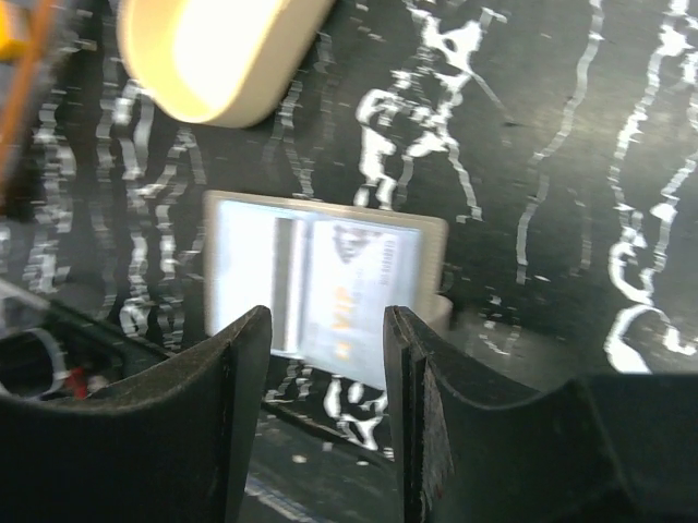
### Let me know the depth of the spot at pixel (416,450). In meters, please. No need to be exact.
0.10

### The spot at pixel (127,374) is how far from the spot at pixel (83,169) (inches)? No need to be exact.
7

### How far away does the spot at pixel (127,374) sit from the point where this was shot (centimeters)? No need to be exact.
38

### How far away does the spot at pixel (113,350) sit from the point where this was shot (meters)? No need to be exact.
0.38

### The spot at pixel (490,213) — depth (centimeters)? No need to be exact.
22

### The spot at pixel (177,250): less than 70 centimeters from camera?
Yes

